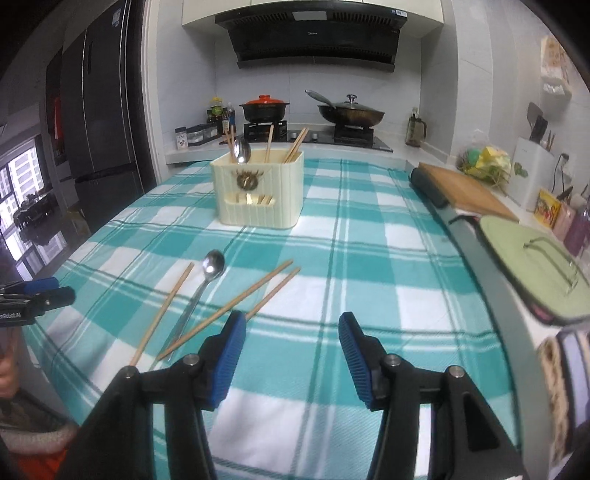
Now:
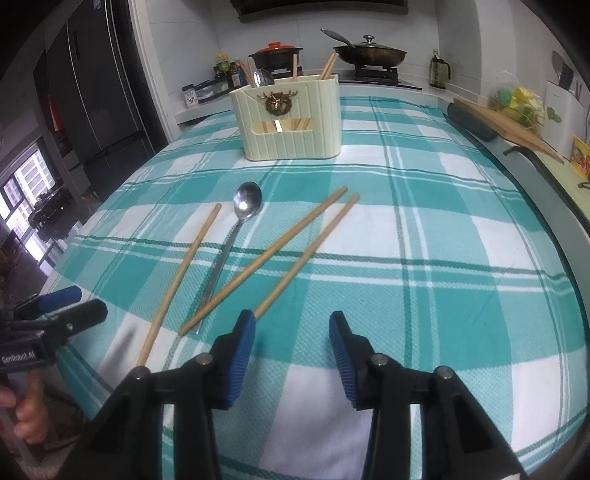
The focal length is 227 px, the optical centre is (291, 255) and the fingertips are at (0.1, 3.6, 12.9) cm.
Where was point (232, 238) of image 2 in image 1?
[199, 294]
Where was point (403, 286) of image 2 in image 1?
[317, 343]
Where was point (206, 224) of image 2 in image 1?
[180, 279]
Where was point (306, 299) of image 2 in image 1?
[245, 346]
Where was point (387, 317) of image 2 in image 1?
[300, 364]
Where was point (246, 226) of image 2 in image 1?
[210, 286]
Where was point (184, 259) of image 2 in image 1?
[162, 305]
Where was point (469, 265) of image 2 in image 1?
[380, 329]
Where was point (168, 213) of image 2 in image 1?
[151, 261]
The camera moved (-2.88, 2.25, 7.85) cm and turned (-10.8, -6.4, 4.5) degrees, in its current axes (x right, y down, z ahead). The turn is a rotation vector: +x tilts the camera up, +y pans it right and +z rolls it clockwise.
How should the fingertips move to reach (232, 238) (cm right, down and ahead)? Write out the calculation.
In image 1: (199, 294)
Lens distortion: too large to triangulate
Depth ~ 22.9 cm
Right of the camera = (x - centre x) * depth / focal length = (232 - 291) * 22.9 / 227 = -6.0 cm
Down from the camera = (y - centre y) * depth / focal length = (238 - 255) * 22.9 / 227 = -1.7 cm
From the fingertips = (right, down, depth) - fingertips = (-6.0, -1.7, 22.9) - (0.1, 3.6, 12.9) = (-6.1, -5.3, 10.0) cm
If I closed now, would that point be between the fingertips? no
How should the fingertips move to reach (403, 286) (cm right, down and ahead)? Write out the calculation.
In image 1: (317, 343)
Lens distortion: too large to triangulate
Depth ~ 16.5 cm
Right of the camera ~ 9.0 cm
Down from the camera ~ 2.5 cm
From the fingertips = (right, down, depth) - fingertips = (9.0, 2.5, 16.5) - (0.1, 3.6, 12.9) = (8.9, -1.1, 3.6) cm
If I closed now, would that point be between the fingertips? no
